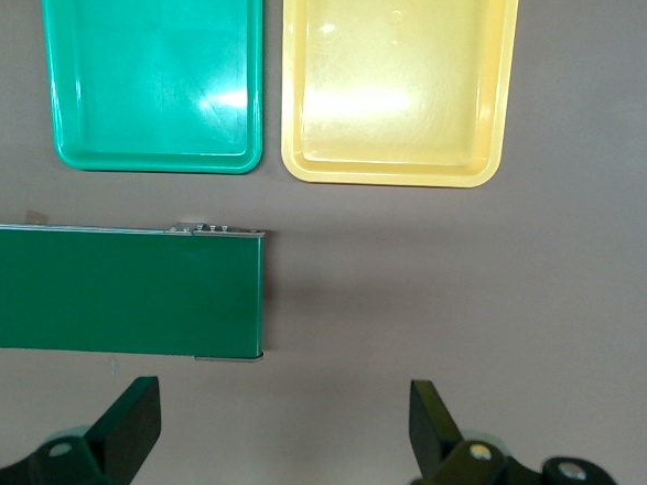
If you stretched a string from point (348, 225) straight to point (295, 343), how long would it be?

0.18 meters

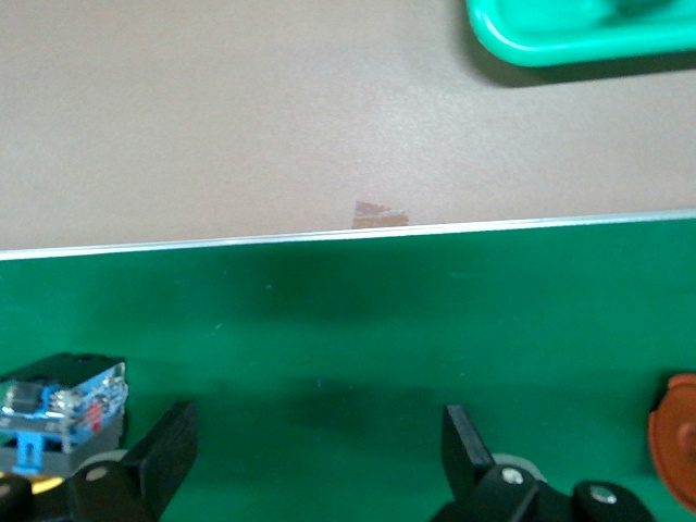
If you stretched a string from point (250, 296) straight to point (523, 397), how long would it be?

0.11 meters

